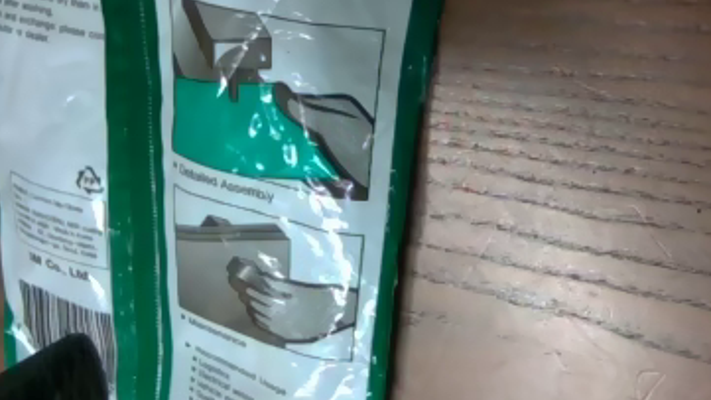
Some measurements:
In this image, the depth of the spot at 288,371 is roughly 176mm.
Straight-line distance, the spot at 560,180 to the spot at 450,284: 41mm.
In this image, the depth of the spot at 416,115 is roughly 144mm.
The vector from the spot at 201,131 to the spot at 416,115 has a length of 51mm.
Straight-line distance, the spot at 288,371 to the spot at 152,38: 92mm.
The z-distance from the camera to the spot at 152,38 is 150mm.
